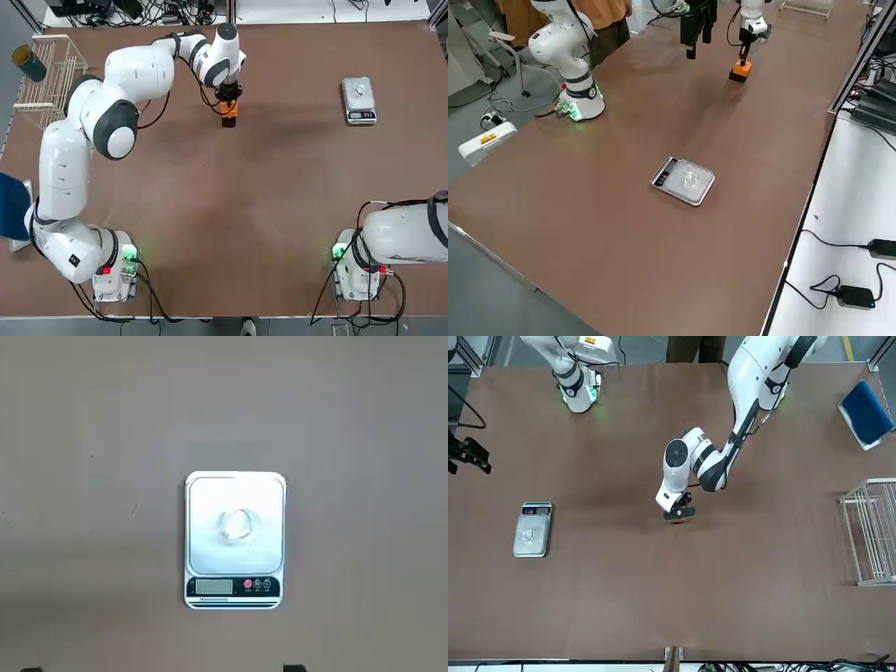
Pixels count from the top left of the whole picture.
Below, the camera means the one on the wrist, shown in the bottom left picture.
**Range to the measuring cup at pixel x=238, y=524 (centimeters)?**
58.2 centimeters

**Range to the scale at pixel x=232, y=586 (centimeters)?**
59.6 centimeters

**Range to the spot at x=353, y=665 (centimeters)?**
64.2 centimeters

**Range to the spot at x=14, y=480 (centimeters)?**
57.1 centimeters

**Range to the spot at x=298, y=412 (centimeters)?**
62.5 centimeters

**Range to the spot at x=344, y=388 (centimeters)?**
63.3 centimeters

